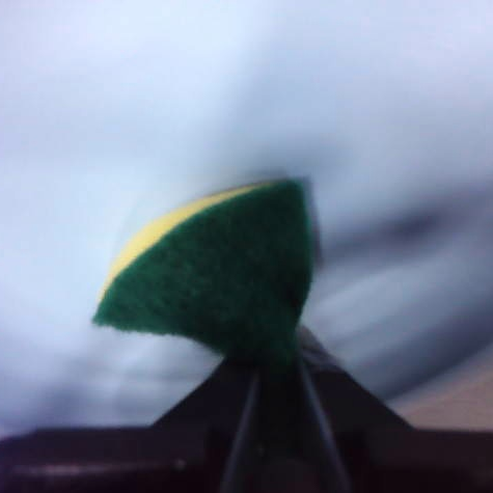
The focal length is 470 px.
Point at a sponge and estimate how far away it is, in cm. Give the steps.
Location: (215, 274)
Edges: (194, 339), (231, 190)
Size in the image = √((231 − 194)² + (339 − 190)²) = 154 px
Physical size ≈ 4.9 cm
Depth = focal length × physical size / size in the image = 470 × 4.9 / 154 = 15.0 cm
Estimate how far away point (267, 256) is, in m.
0.144
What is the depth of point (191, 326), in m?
0.135
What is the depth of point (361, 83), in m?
0.159
